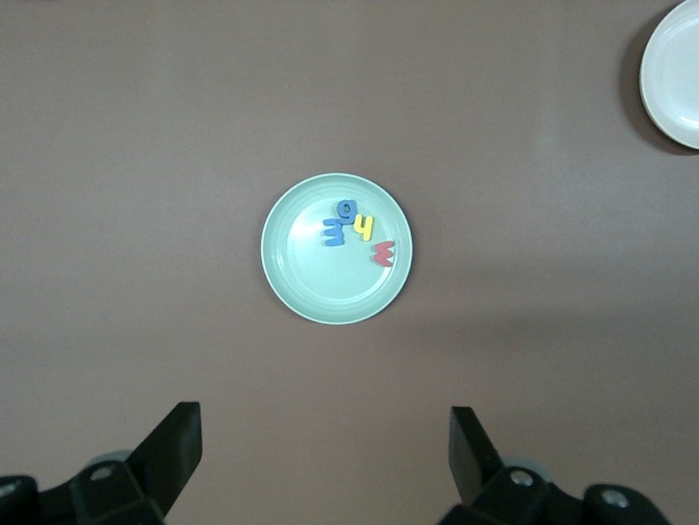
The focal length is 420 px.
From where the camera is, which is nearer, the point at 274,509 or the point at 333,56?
the point at 333,56

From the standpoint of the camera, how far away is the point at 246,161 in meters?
0.578

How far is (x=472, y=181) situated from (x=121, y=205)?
485 mm

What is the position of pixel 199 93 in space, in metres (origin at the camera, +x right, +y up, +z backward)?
(-0.209, 0.236, -0.572)

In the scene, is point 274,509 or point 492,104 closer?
point 492,104

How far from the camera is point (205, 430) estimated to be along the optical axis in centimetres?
60.9

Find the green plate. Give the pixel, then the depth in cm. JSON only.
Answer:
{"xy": [328, 294], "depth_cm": 58.2}

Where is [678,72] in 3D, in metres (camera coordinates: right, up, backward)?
(0.427, 0.254, -0.551)

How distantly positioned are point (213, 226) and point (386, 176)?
0.247m

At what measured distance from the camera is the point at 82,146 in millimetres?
579

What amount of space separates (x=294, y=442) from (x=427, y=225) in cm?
36.2

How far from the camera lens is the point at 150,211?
0.585 meters

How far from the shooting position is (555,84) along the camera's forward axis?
56.5 cm

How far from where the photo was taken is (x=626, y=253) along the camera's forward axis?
0.580 m

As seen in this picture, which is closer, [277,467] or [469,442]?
[469,442]

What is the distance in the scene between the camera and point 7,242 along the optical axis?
0.590 metres

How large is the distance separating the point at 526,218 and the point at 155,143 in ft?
1.704

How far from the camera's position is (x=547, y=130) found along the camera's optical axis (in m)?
0.569
